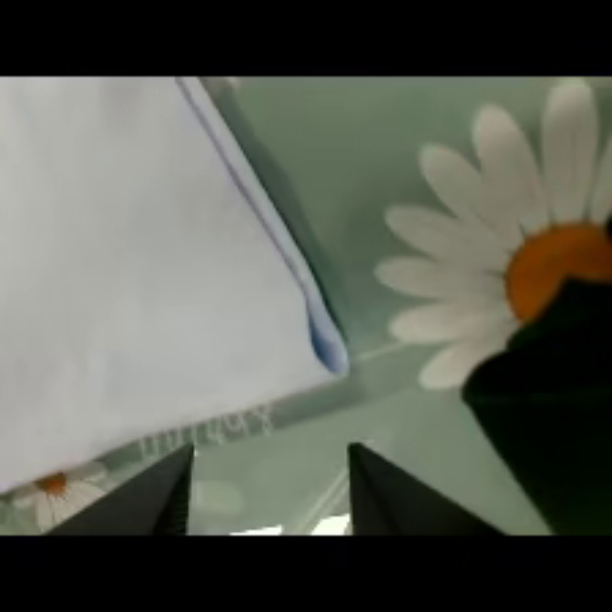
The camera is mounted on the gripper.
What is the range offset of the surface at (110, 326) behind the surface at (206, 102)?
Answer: 6.9 cm
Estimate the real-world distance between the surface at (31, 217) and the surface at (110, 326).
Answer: 6.6 cm
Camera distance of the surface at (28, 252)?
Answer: 31.9 cm
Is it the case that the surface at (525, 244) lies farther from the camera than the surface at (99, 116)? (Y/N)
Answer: N
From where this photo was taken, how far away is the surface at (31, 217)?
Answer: 30.7 cm
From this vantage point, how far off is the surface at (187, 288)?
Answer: 27.7 cm
